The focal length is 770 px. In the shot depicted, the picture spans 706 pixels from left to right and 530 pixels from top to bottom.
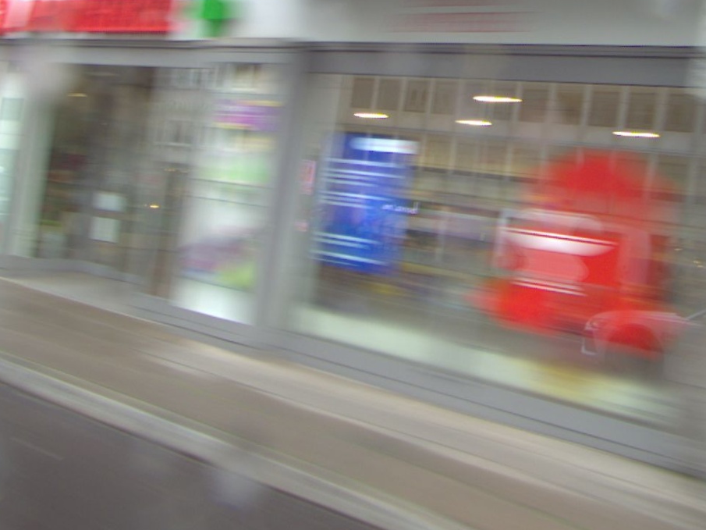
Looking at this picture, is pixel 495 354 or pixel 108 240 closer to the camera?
pixel 495 354

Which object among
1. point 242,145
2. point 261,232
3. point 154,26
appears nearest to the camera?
point 261,232

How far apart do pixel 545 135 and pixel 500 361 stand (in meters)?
6.30

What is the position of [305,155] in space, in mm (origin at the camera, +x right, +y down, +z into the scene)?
(-436, -979, 7153)

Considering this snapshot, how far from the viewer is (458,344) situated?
20.3ft

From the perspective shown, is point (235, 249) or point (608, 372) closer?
point (608, 372)

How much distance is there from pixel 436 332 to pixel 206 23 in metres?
3.78

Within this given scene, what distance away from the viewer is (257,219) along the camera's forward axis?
7.01 meters

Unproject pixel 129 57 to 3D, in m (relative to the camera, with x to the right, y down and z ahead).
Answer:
(-2.46, -2.22, 8.57)

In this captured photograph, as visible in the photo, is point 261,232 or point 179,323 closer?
point 261,232

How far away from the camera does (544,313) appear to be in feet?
19.0

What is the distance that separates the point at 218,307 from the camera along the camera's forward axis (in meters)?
7.57

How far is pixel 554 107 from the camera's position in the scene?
9.10 metres

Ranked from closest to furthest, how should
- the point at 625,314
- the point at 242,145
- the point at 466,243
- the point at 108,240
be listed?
the point at 625,314
the point at 466,243
the point at 242,145
the point at 108,240

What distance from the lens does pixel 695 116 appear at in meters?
8.25

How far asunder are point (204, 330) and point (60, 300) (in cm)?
245

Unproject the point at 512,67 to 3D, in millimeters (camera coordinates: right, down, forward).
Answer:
(1265, -1501, 5951)

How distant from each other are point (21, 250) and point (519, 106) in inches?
264

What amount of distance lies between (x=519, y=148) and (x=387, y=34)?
6169 millimetres

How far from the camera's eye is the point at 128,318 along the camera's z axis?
8229 millimetres

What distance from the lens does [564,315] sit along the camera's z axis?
18.6 feet

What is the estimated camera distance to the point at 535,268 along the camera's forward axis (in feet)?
19.2

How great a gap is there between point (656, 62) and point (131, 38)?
18.6ft
